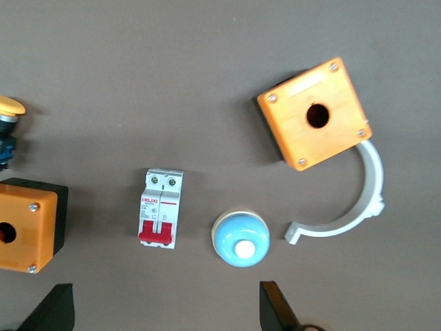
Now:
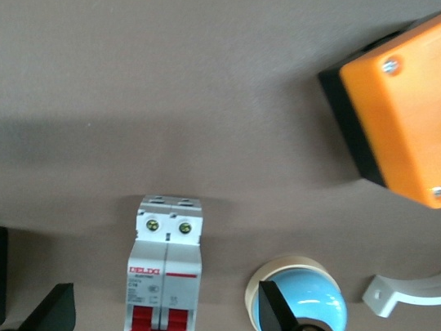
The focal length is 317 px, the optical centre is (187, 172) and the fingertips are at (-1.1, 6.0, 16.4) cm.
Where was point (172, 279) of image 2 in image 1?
[164, 205]
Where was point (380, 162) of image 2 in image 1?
[280, 148]
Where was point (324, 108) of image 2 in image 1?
[256, 118]
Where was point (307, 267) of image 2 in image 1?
[248, 213]
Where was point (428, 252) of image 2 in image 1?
[323, 207]
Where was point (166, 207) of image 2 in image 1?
[162, 172]
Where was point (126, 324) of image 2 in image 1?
[139, 229]
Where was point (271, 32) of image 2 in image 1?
[225, 74]
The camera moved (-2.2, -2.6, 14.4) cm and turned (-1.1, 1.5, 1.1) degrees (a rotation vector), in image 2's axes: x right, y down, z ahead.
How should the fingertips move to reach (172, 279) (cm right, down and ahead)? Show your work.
Match in image 1: (164, 205)
Lens distortion: small
Corrected for the turn = (164, 205) rotated by (1.1, -1.5, -1.1) degrees = (156, 199)
Parallax in y = 199 - 279 = -80 px
Pixels from centre = 199 - 172 = 27 px
Depth = (focal length · move down - pixels from centre · move ahead) / parallax = (317 · (-2.6) - 27 · 14.4) / (-80) = (-824.2 - 388.8) / (-80) = -1213 / (-80) = 15.2 cm
Right of the camera = (x - centre x) · depth / focal length = (172 - 187) · 15.2 / 317 = -0.7 cm
Down from the camera = (y - centre y) · depth / focal length = (279 - 172) · 15.2 / 317 = 5.1 cm
From the fingertips = (right, down, depth) - fingertips = (-0.7, 5.1, 15.2) - (-1.1, 6.0, 16.4) = (0.4, -0.9, -1.2) cm
Would closing now pinch that exact spot? maybe
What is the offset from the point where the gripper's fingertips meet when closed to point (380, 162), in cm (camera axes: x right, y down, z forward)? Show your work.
Match in image 1: (280, 148)
Lens distortion: small
Corrected for the turn = (280, 148) rotated by (1.1, -1.5, -1.1) degrees = (271, 140)
Parallax in x = 271 - 380 = -109 px
Pixels from centre = 271 - 187 = 84 px
Depth = (focal length · move right - pixels from centre · move ahead) / parallax = (317 · (-2.2) - 84 · 14.4) / (-109) = (-697.4 - 1209.6) / (-109) = -1907 / (-109) = 17.5 cm
Right of the camera ≈ 10.8 cm
Down from the camera ≈ -0.6 cm
From the fingertips = (right, down, depth) - fingertips = (10.8, -0.6, 17.5) - (-1.1, 6.0, 16.4) = (11.9, -6.6, 1.1) cm
Would closing now pinch that exact spot? no
